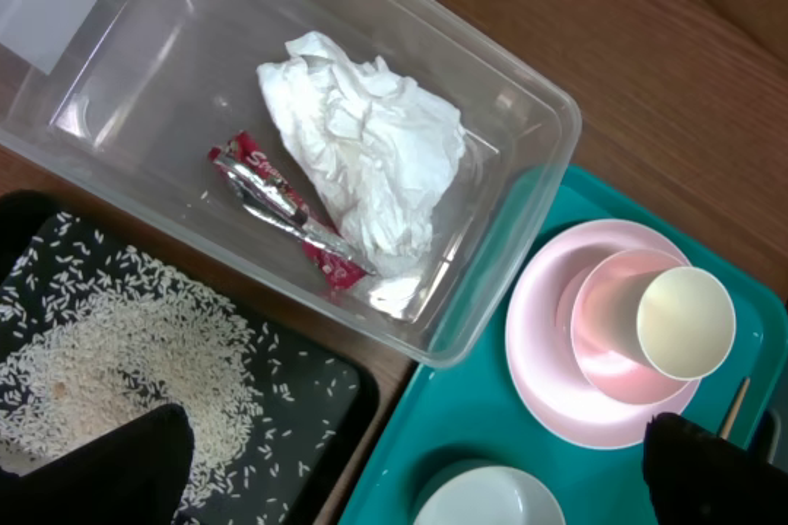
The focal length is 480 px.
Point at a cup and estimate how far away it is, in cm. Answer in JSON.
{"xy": [660, 318], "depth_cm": 32.7}
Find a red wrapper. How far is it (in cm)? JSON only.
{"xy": [342, 271], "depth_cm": 34.3}
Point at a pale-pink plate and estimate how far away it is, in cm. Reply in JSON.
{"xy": [596, 422], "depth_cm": 39.5}
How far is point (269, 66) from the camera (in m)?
0.314
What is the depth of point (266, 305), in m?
0.350
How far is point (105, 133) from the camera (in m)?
0.324
